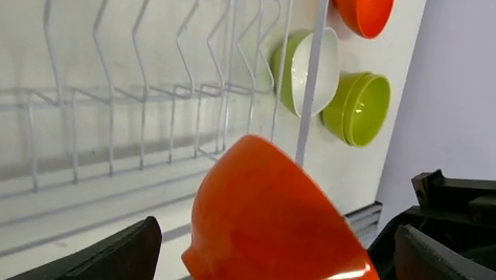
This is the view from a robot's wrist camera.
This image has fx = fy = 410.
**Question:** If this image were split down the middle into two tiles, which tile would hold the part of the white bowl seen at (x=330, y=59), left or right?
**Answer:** right

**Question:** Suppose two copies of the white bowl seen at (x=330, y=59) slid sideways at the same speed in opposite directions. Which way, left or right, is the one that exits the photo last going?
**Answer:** left

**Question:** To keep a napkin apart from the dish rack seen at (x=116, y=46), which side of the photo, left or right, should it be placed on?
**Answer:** right

